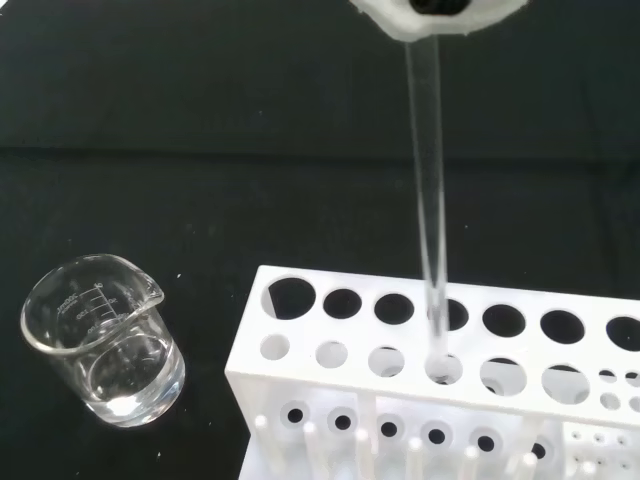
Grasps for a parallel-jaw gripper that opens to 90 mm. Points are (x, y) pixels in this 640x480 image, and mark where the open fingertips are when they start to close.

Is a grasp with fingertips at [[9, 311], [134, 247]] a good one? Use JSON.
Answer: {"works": false, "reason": "slips"}

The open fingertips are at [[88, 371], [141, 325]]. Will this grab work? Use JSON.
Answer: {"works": false, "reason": "too_narrow"}

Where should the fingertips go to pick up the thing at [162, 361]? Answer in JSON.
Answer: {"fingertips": [[48, 391], [179, 306]]}

